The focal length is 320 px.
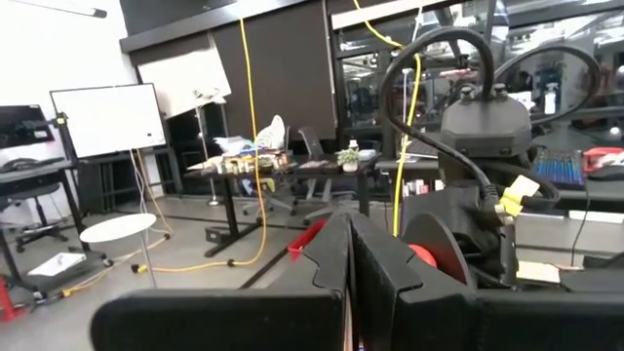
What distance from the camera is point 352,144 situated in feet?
7.416

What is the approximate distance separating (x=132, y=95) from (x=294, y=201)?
273.1cm

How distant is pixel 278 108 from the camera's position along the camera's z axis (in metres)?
3.774

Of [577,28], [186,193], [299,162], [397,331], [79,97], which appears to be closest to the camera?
[397,331]

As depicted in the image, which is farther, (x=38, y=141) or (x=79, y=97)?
(x=79, y=97)

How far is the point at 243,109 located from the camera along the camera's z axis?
13.427ft

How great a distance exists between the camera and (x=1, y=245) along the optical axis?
2.697 m

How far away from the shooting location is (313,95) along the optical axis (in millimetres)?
3581

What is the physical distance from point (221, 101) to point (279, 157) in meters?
2.078

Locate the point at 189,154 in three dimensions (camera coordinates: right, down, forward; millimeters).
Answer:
(-2001, -388, 5026)

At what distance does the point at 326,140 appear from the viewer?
3672mm

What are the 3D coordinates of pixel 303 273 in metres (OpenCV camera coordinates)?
(-0.002, 0.020, 0.066)

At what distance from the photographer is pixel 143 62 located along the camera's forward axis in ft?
15.299

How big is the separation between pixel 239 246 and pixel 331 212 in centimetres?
105.3

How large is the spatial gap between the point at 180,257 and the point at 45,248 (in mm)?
1776

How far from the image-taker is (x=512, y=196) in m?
0.224

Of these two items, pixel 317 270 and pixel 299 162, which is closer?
pixel 317 270

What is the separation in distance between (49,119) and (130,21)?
2.360 metres

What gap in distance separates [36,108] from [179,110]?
6.661ft

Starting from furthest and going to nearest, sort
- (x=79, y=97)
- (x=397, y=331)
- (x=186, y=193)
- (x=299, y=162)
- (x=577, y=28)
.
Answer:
(x=186, y=193)
(x=79, y=97)
(x=577, y=28)
(x=299, y=162)
(x=397, y=331)

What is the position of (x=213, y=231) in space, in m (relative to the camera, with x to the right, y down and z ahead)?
(-1.132, 0.586, 3.498)

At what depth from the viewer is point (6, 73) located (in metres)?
3.476
